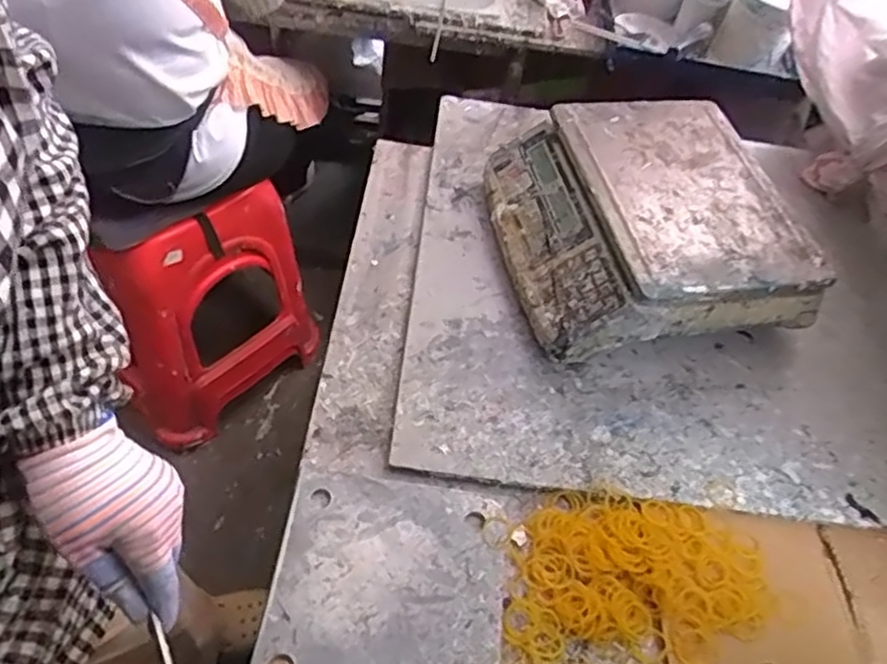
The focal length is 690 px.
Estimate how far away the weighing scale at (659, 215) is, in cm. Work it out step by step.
Opposite edges: (496, 244), (819, 246)
True size ~ 36.7 cm
Size in pixels = sqrt((819 - 496)**2 + (246 - 244)**2) = 323 px
Depth = focal length * true size / size in pixels = 690 * 36.7 / 323 = 78.4 cm
